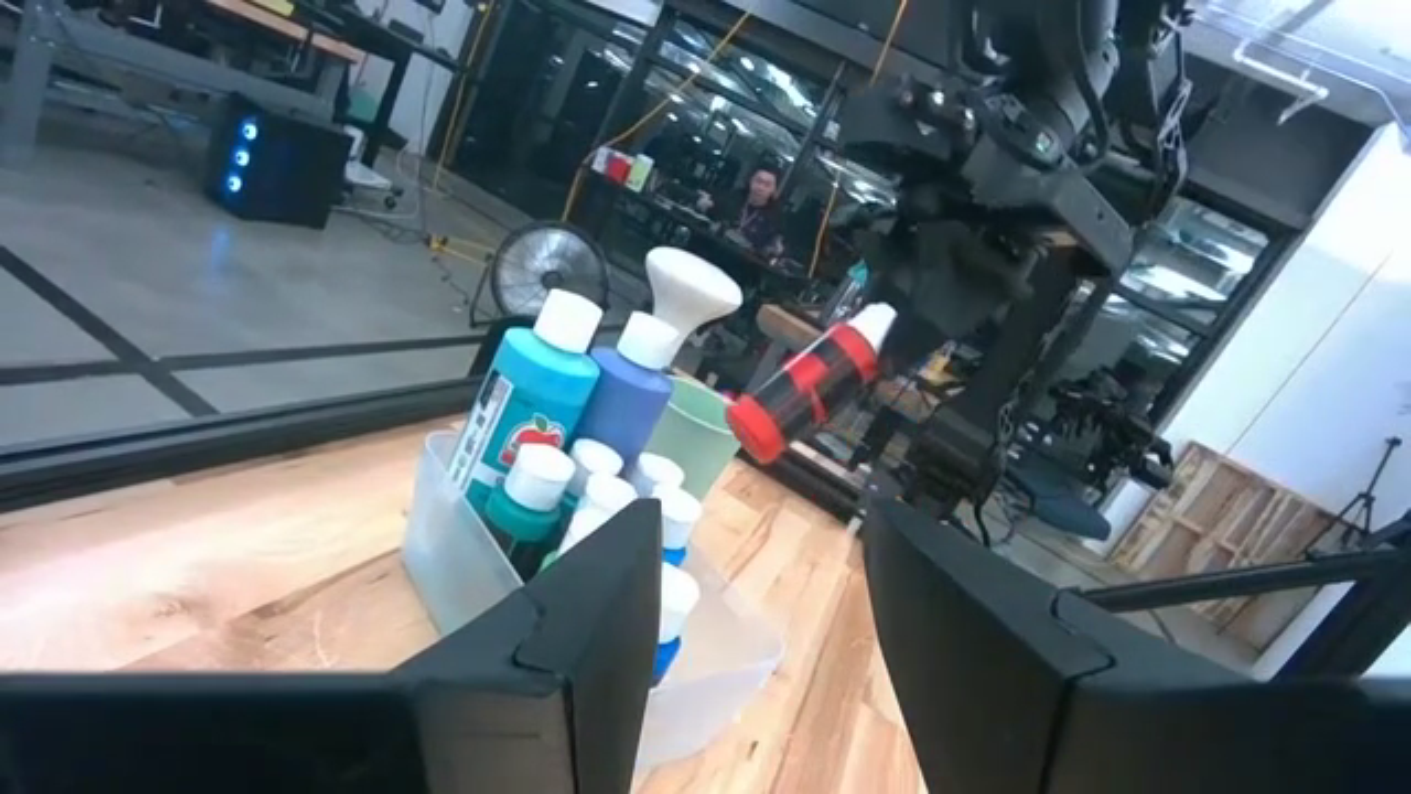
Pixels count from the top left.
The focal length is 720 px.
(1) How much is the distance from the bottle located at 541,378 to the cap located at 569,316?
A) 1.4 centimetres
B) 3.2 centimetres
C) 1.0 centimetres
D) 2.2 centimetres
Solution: B
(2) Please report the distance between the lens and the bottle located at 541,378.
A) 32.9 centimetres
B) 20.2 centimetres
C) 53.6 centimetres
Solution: A
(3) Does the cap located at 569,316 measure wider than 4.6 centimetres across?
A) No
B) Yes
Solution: A
